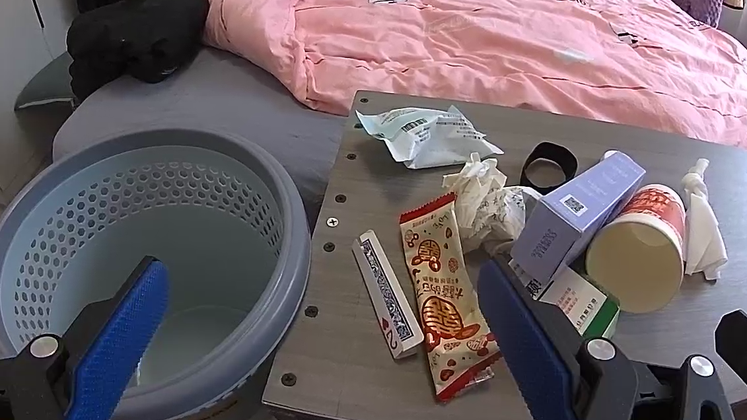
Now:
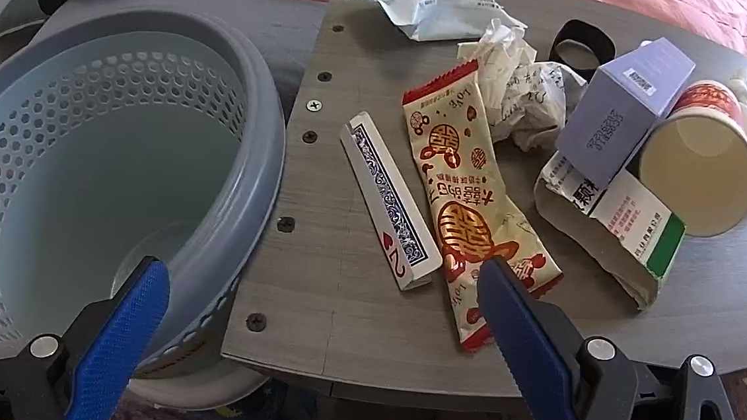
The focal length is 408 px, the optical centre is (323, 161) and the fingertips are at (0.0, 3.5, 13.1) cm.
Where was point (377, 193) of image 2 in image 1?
[378, 290]
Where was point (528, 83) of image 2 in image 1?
[495, 205]
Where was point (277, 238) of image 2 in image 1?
[304, 321]
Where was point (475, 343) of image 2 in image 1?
[447, 395]
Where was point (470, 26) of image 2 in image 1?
[457, 154]
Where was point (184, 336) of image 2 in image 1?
[224, 394]
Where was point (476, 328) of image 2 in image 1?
[448, 384]
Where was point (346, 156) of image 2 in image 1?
[356, 262]
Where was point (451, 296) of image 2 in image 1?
[430, 362]
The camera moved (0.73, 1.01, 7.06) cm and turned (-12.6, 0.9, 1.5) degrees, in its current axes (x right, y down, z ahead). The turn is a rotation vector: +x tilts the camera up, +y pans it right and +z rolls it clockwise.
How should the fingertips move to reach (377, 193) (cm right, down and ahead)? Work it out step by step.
In image 1: (378, 290)
Lens distortion: small
Corrected for the turn = (378, 290) rotated by (12.6, -0.9, -1.5) degrees = (371, 195)
Disparity in x = 371 - 377 = -6 px, too small to triangulate
Depth by eye ~ 18.2 cm
Right of the camera = (x - centre x) * depth / focal length = (377 - 323) * 18.2 / 408 = 2.4 cm
Down from the camera = (y - centre y) * depth / focal length = (193 - 161) * 18.2 / 408 = 1.4 cm
From the fingertips = (right, down, depth) - fingertips = (2.4, 1.4, 18.2) - (0.0, 3.5, 13.1) = (2.4, -2.1, 5.1) cm
Between the fingers? no
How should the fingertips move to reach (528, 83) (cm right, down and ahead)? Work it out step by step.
In image 1: (495, 205)
Lens distortion: too large to triangulate
Depth by eye ~ 17.9 cm
Right of the camera ~ 10.1 cm
Down from the camera ~ -3.8 cm
From the fingertips = (right, down, depth) - fingertips = (10.1, -3.8, 17.9) - (0.0, 3.5, 13.1) = (10.1, -7.3, 4.8) cm
Between the fingers? no
